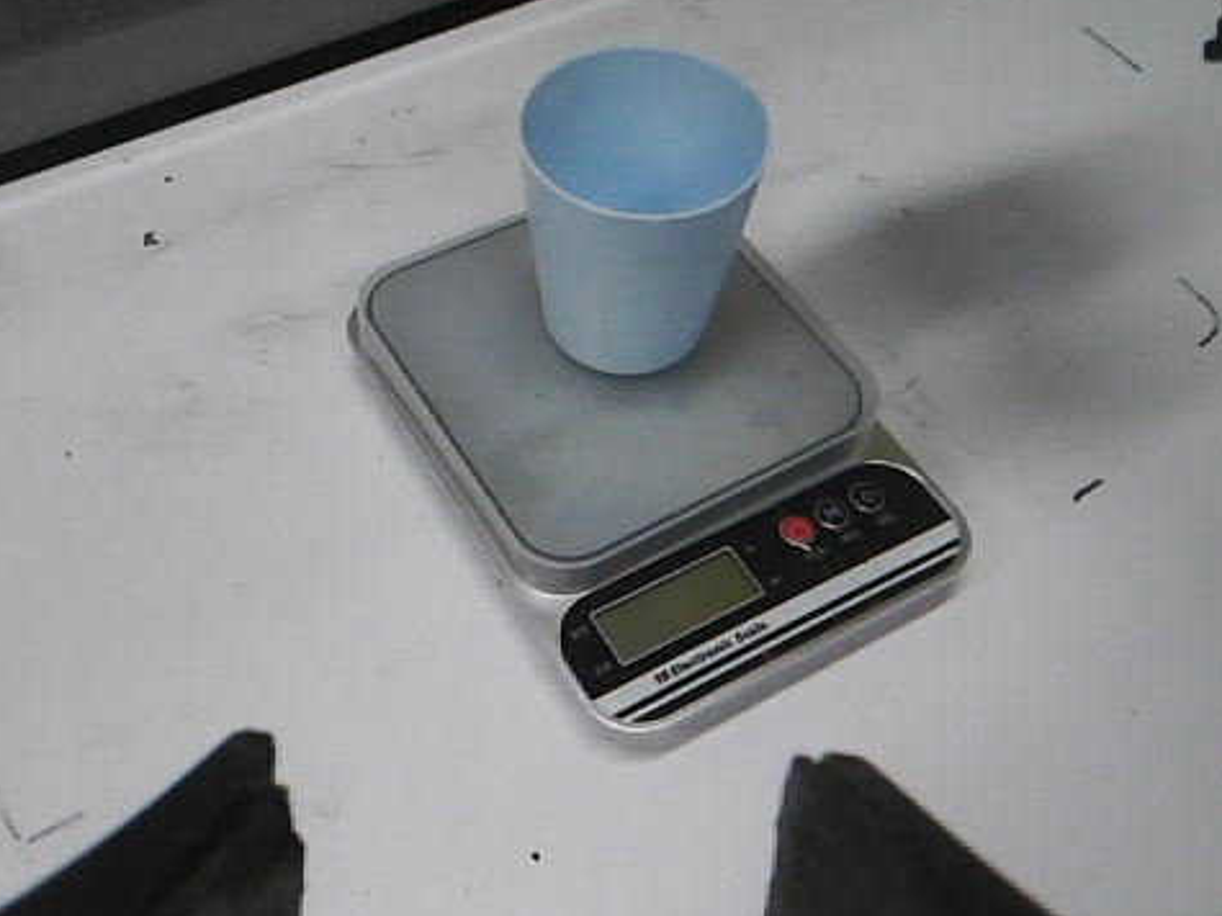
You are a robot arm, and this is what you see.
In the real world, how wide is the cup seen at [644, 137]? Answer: Maybe 6 centimetres.
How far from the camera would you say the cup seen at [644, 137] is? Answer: Estimated at 41 centimetres.
